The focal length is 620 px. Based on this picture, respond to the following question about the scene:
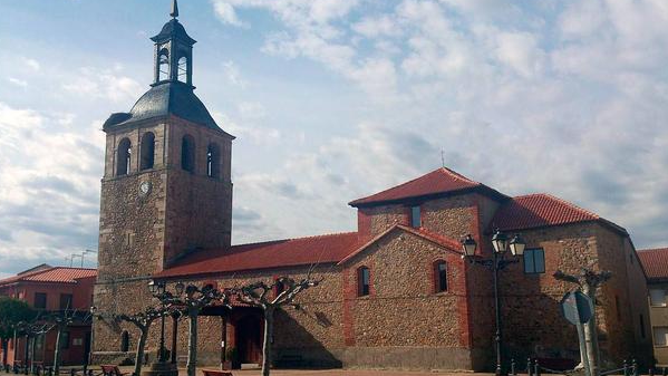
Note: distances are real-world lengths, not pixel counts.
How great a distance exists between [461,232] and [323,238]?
857 centimetres

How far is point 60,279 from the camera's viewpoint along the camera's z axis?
46983 millimetres

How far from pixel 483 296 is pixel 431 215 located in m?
4.50

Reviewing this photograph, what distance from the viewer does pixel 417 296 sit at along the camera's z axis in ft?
89.0

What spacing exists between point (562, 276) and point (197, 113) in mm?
31366

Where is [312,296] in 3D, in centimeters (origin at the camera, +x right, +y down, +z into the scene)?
(-105, 536, 3079)

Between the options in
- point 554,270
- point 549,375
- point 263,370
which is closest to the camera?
point 263,370

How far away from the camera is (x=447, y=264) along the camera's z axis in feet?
87.2

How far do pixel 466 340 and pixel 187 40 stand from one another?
27.8 m

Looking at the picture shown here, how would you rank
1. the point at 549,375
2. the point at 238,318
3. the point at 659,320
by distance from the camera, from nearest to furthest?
the point at 549,375 → the point at 238,318 → the point at 659,320

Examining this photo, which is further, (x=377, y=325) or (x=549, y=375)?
(x=377, y=325)

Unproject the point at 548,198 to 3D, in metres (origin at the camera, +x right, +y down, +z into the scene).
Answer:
(10.11, 0.48, 29.27)

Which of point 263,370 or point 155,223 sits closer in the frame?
point 263,370

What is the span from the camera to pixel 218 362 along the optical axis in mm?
32739

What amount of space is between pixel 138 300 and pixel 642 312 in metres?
28.8

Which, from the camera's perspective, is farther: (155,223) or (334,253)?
(155,223)

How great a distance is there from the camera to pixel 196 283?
35414 mm

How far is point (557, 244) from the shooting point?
88.2 ft

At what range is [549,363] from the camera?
24308 millimetres

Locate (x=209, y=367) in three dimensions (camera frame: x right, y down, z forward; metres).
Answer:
(-6.51, 9.37, 32.49)

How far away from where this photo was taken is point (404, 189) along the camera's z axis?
30956mm

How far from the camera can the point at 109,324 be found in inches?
1539

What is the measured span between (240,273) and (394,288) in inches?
381
